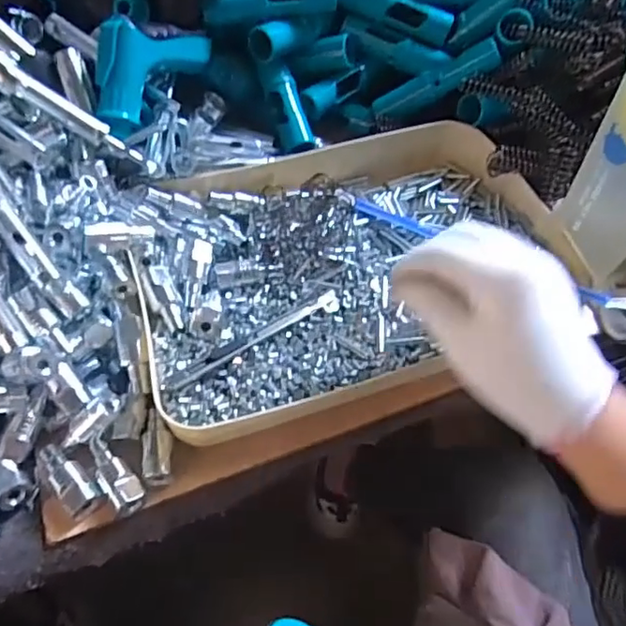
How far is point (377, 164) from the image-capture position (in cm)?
52.4

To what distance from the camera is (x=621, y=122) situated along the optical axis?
363 millimetres

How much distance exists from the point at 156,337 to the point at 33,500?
130 mm

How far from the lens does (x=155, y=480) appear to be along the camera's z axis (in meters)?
0.363

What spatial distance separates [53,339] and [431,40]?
16.97 inches

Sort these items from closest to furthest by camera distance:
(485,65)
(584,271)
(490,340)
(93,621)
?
(490,340)
(584,271)
(485,65)
(93,621)

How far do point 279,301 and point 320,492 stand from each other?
55.7cm

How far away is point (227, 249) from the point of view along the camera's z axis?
466 millimetres

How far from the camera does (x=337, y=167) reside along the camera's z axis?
50.4 centimetres

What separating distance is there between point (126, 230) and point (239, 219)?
0.099 meters

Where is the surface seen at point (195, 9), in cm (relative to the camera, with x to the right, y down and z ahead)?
(-10.2, -26.3, 49.5)

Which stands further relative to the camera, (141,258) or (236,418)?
(141,258)

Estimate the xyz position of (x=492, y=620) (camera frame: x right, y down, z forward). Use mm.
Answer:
(143, 245, 454)

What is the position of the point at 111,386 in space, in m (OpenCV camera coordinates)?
(-0.140, 0.051, 0.394)

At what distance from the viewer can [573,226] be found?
1.411ft

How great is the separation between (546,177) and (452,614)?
372 millimetres

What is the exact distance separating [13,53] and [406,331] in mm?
375

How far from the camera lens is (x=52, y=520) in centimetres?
36.0

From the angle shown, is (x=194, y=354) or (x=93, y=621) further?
(x=93, y=621)

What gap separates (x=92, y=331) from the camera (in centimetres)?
39.9

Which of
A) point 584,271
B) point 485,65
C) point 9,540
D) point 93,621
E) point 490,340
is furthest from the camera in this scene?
point 93,621

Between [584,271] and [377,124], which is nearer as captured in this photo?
[584,271]

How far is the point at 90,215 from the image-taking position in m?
0.439
